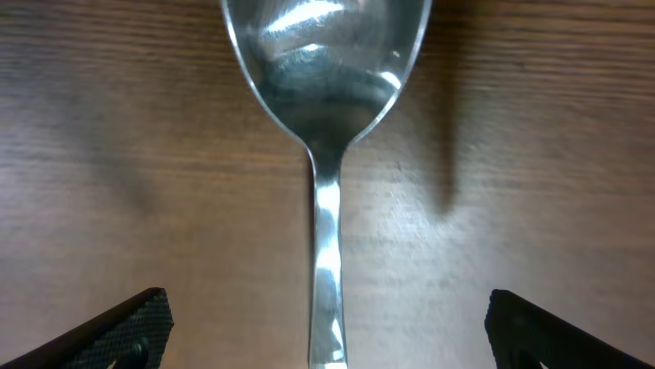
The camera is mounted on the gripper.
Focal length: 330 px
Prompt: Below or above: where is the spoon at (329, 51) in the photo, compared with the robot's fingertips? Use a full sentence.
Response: The spoon at (329, 51) appears above the robot's fingertips in the photo.

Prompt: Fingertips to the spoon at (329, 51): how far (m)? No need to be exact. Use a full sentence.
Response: The gap between the jaw tips and the spoon at (329, 51) is about 0.07 m.

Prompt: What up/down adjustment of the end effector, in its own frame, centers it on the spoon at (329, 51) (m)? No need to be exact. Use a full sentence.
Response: For the arm to point straight at the spoon at (329, 51), its up/down shift in the tool frame is 0.07 m up.

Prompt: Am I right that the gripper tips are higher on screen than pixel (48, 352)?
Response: Yes.

